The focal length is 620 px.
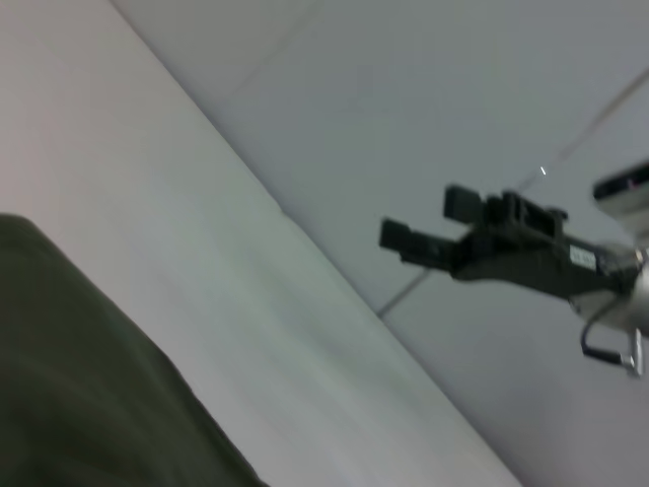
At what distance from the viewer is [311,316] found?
581 mm

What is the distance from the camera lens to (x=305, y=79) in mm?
857

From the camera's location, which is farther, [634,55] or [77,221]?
[634,55]

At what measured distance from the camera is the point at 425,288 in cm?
77.1

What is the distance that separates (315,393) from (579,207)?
42.6 cm

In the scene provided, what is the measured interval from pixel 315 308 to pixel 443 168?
278 mm

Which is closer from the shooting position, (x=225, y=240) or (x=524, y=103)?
(x=225, y=240)

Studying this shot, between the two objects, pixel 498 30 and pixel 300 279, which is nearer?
pixel 300 279

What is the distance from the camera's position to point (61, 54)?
1.977 feet

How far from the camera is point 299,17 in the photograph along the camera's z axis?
34.21 inches

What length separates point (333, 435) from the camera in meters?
0.42

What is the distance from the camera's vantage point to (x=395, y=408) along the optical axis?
564 mm

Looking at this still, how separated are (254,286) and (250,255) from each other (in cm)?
6.4

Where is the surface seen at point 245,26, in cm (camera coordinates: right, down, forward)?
(-10.4, -31.9, 89.8)

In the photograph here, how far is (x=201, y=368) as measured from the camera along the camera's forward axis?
0.35 m

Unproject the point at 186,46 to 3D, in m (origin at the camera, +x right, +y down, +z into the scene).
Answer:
(-0.197, -0.302, 0.931)

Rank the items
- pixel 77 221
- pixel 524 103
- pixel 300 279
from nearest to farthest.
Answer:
1. pixel 77 221
2. pixel 300 279
3. pixel 524 103

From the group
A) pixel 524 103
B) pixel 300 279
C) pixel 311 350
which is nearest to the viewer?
pixel 311 350

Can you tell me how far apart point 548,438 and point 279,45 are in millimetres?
619

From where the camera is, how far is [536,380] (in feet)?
2.36

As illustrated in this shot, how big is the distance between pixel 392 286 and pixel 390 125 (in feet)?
0.69

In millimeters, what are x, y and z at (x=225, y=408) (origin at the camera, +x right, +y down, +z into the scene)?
(-51, 89, 342)

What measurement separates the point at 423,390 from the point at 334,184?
296mm
